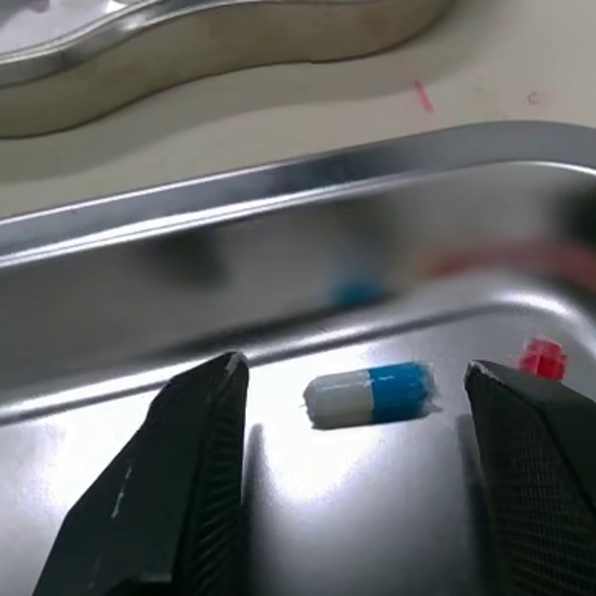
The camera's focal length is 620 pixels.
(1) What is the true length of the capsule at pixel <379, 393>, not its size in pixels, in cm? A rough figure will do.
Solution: 2 cm
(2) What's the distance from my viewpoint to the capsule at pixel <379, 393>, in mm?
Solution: 109 mm
